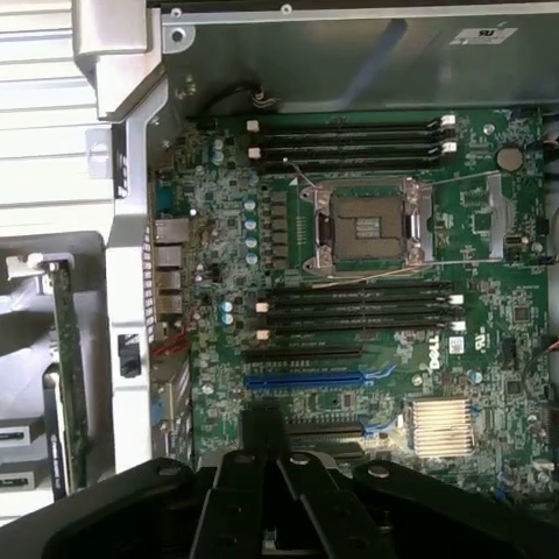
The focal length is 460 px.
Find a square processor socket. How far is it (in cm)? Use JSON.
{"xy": [365, 221], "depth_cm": 35.5}
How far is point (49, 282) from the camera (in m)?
0.298
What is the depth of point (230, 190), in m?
0.357
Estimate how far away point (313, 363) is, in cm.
35.9
